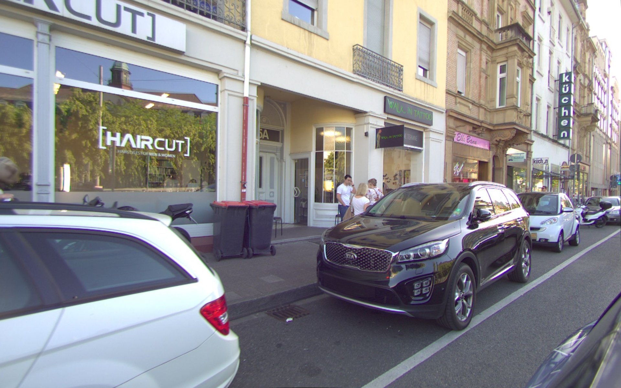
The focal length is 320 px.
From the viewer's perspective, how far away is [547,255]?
754 cm

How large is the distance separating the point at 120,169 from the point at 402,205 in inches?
341

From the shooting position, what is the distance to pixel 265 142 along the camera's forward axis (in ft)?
35.4

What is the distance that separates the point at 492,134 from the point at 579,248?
8.40 meters

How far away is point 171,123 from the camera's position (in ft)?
35.9

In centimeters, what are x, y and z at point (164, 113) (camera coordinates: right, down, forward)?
(-478, -250, 1081)

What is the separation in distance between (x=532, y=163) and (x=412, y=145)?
44.2 ft

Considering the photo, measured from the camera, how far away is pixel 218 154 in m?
6.73

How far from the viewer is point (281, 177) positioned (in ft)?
37.1

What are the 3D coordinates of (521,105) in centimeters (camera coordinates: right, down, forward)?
(1094, -414, 1636)

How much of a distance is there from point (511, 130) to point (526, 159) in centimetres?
238

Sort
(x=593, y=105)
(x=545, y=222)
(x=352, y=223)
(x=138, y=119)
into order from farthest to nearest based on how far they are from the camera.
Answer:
(x=593, y=105) > (x=138, y=119) > (x=545, y=222) > (x=352, y=223)

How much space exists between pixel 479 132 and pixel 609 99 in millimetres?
42955

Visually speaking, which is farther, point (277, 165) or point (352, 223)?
point (277, 165)

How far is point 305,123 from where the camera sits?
34.8 ft

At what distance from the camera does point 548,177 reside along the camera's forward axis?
78.0 ft

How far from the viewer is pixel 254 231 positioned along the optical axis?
6.22 meters

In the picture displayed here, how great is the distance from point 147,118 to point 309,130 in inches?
208

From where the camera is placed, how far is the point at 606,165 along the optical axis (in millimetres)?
40605

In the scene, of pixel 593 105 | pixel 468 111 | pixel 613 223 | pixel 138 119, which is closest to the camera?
pixel 138 119

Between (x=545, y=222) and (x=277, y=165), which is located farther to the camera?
(x=277, y=165)

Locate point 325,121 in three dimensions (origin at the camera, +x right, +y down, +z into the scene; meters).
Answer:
(0.59, -2.08, 10.03)

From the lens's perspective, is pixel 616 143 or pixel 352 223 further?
pixel 616 143
